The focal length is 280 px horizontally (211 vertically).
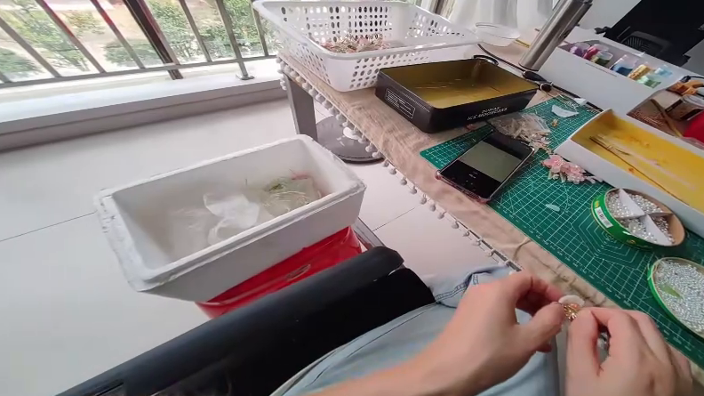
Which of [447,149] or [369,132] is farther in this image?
[369,132]

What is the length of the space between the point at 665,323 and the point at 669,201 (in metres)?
0.197

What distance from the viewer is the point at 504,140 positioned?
38.6 cm

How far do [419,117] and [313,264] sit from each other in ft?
1.432

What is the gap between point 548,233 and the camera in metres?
0.298

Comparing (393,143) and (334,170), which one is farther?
(334,170)

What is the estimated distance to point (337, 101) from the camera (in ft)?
1.471

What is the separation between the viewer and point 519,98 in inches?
16.60

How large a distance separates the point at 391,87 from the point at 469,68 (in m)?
0.279

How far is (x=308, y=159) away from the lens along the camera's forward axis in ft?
1.800

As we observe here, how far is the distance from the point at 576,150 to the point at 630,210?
126 millimetres

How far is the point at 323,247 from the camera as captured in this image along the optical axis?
609 mm

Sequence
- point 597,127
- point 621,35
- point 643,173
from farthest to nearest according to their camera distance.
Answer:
point 621,35, point 597,127, point 643,173

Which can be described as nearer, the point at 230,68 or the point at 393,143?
the point at 393,143

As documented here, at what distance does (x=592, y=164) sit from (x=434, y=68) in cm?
38.7

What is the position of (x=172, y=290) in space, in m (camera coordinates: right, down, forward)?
(-0.237, 0.162, 0.491)

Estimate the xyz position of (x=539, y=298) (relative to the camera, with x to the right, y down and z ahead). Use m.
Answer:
(0.173, 0.124, 0.253)

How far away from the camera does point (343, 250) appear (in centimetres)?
66.4

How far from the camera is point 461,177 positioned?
34.1 centimetres

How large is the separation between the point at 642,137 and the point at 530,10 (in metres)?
1.766

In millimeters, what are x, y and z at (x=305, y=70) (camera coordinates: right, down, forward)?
(-83, -298, 484)

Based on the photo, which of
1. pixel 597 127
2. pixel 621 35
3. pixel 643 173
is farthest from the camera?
pixel 621 35

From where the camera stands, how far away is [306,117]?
27.74 inches
